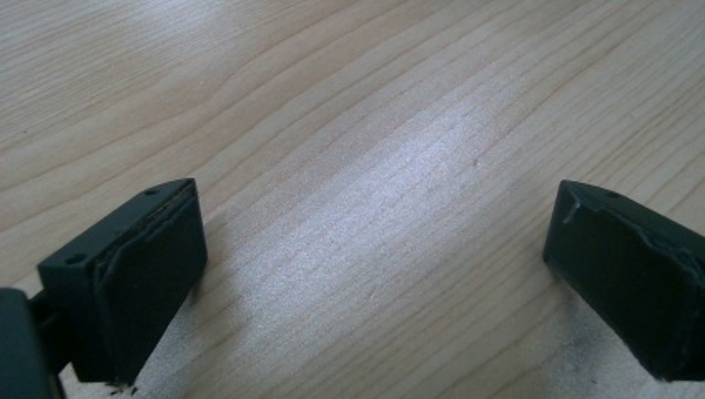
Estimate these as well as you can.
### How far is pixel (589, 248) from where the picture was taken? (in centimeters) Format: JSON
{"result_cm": 7.3}

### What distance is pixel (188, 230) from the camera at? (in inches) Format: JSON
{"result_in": 3.1}

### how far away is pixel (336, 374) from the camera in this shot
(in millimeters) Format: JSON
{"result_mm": 87}

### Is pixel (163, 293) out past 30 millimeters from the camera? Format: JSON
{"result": true}

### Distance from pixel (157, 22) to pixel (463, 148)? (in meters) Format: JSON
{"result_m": 0.117}

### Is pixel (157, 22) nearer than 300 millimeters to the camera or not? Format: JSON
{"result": true}

